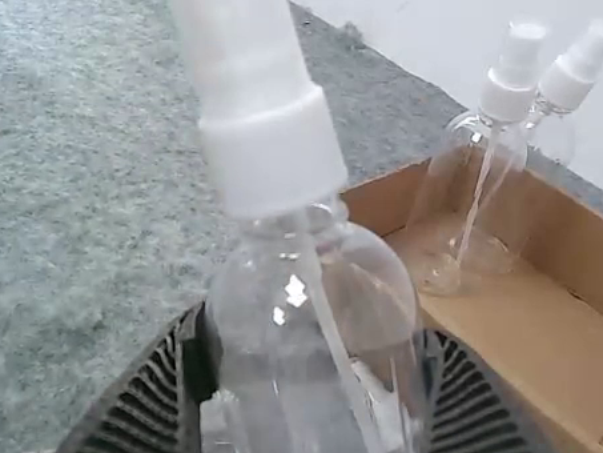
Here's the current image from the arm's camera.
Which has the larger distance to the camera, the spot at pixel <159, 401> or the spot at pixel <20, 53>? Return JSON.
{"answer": "spot at pixel <20, 53>"}
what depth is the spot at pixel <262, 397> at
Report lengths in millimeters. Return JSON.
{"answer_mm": 112}
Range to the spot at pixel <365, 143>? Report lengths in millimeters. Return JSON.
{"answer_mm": 447}
